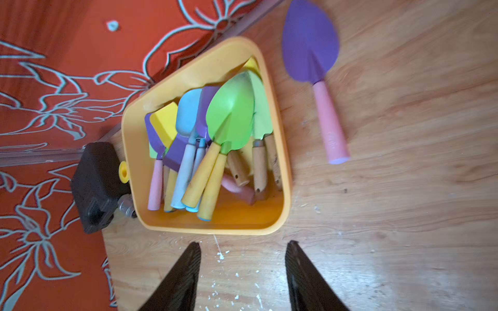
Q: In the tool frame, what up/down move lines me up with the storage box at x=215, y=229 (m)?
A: 0.133 down
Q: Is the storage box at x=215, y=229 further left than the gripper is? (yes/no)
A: Yes.
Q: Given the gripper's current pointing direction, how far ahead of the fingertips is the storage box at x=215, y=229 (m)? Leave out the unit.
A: 0.129
